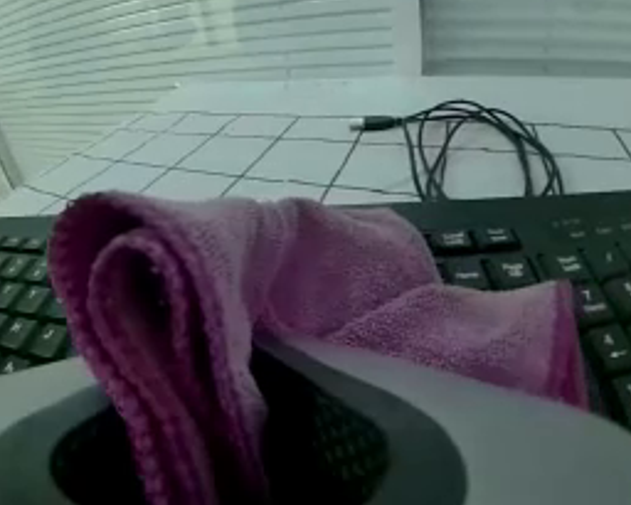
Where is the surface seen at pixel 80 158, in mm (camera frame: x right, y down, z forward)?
(-237, -87, 319)

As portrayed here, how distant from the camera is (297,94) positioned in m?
0.40

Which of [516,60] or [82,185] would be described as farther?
[516,60]

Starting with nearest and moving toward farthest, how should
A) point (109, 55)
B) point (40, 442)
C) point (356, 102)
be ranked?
1. point (40, 442)
2. point (356, 102)
3. point (109, 55)

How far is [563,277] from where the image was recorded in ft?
0.46

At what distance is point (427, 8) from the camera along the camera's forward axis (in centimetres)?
37.8

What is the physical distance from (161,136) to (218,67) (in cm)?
21.7

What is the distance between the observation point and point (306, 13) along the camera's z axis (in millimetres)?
409

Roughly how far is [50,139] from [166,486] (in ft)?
3.01

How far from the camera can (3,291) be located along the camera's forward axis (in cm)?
14.9

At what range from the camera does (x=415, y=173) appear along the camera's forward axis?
0.797ft

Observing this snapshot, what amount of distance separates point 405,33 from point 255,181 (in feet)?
0.92

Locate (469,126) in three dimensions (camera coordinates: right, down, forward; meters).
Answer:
(0.127, -0.095, 0.289)

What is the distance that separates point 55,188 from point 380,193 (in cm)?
27.2

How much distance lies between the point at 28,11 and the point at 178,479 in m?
0.84

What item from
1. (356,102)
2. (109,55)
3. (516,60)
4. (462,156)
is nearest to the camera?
(462,156)

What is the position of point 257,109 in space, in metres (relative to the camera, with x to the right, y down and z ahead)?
(-0.058, -0.150, 0.370)

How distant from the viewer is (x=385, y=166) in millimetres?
260

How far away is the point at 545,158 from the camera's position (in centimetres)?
23.9

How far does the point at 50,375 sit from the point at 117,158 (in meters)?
0.29

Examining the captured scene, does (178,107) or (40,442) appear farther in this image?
(178,107)

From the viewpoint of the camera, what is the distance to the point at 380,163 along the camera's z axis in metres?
0.26
